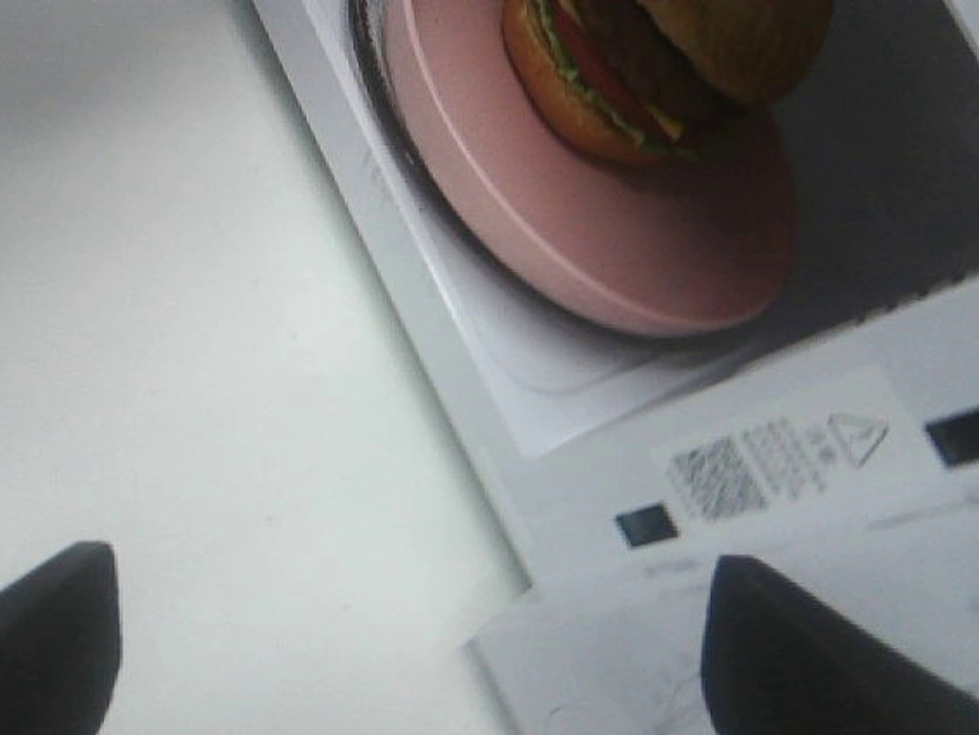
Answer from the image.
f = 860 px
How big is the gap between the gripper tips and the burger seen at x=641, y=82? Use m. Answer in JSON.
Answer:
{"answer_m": 0.252}
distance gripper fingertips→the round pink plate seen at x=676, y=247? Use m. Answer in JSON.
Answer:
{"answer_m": 0.252}
